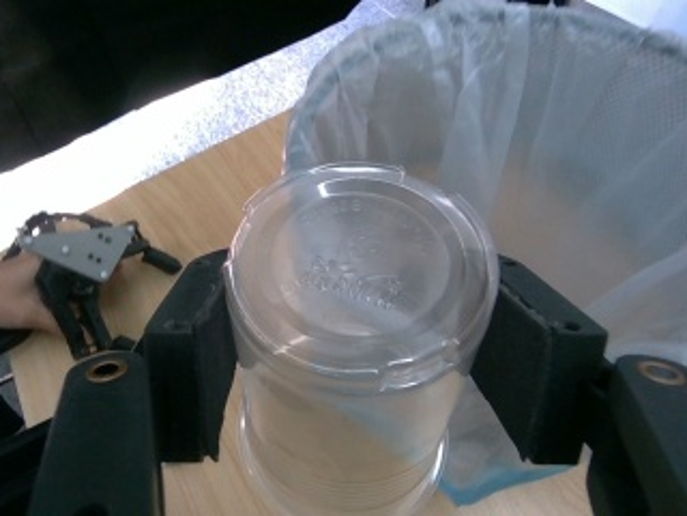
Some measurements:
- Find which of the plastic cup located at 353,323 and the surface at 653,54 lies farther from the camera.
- the surface at 653,54
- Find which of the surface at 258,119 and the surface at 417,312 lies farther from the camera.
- the surface at 258,119
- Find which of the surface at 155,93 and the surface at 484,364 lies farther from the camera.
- the surface at 155,93
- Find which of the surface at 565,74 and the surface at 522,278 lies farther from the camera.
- the surface at 565,74
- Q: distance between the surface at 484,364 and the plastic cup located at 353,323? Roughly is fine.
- approximately 0.03 m
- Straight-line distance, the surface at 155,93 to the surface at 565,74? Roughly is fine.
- approximately 1.30 m
